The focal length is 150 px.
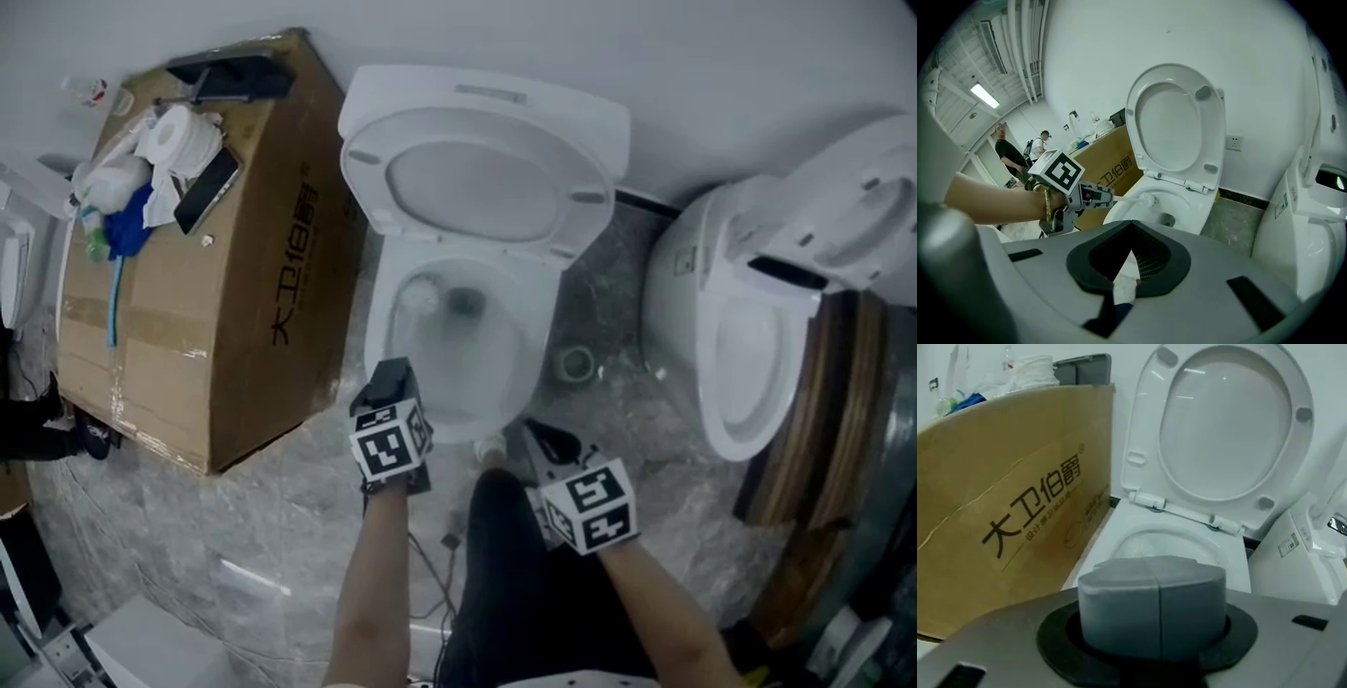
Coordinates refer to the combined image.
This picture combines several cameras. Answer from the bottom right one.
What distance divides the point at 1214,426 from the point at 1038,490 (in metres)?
0.404

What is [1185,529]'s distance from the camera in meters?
0.355

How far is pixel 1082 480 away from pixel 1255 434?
504 mm

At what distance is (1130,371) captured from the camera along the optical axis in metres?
0.376

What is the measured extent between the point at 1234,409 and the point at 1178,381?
113mm

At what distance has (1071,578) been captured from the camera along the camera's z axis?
0.598m

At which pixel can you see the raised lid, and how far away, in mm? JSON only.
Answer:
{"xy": [1224, 421], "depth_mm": 202}

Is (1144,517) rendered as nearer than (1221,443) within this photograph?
No

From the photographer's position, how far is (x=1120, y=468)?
0.675m

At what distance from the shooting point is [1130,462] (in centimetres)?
29.8

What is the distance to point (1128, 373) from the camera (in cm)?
38.3

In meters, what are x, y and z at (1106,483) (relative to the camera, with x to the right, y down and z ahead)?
(-0.124, -0.157, 0.702)

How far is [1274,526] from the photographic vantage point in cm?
51.7

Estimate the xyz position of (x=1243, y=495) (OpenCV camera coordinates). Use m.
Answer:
(0.238, -0.040, 0.258)

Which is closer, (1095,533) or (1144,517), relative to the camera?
(1144,517)

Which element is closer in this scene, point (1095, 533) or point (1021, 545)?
point (1021, 545)

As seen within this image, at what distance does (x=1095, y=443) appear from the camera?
0.482 meters

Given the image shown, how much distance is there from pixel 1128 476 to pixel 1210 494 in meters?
0.188
